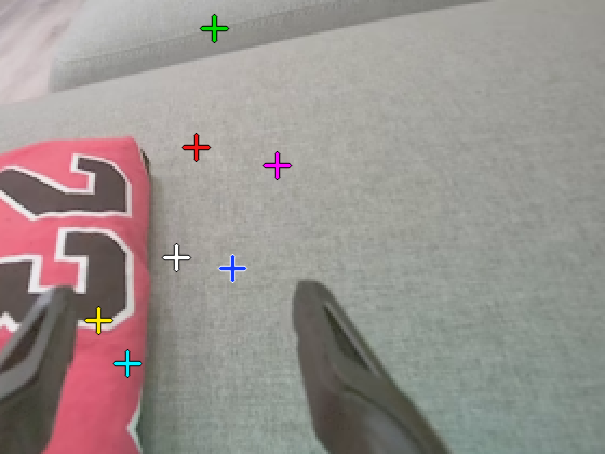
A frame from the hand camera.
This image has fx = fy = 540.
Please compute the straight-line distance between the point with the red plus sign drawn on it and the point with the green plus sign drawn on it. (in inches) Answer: Approx. 13.6 inches.
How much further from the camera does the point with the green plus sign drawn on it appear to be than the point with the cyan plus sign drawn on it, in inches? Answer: Approx. 16.5 inches.
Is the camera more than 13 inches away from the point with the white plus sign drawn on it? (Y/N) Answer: N.
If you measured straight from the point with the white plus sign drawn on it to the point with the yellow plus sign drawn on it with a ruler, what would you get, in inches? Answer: Approx. 2.2 inches.
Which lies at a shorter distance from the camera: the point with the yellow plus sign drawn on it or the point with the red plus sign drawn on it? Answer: The point with the yellow plus sign drawn on it.
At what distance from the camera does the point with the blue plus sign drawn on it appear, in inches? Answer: Approx. 7.4 inches.
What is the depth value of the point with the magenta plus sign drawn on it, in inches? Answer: Approx. 9.3 inches.
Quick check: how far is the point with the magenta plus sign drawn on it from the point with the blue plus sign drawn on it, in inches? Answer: Approx. 2.5 inches.
